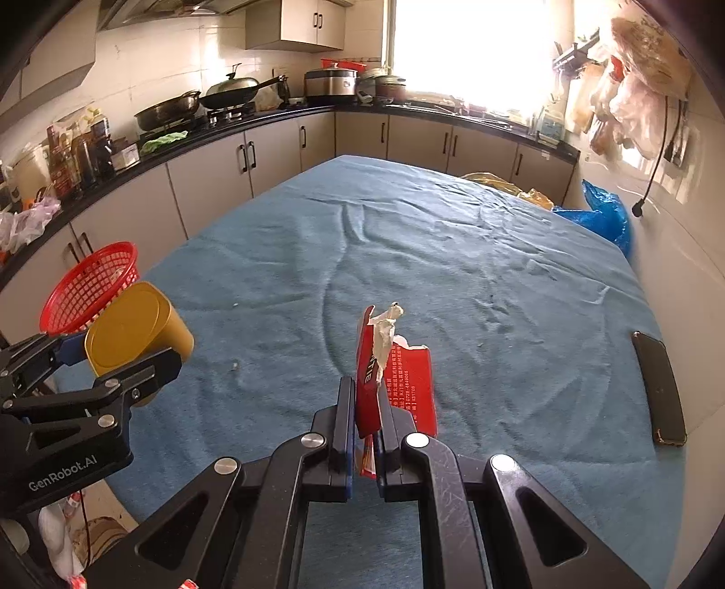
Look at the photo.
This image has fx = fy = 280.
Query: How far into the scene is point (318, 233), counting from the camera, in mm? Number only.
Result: 328
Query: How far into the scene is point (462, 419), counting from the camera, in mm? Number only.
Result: 172
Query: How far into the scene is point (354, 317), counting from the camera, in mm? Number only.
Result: 235
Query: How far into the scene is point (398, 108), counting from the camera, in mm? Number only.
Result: 1255
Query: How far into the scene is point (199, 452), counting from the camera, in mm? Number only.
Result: 144
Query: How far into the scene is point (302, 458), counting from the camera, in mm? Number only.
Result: 65
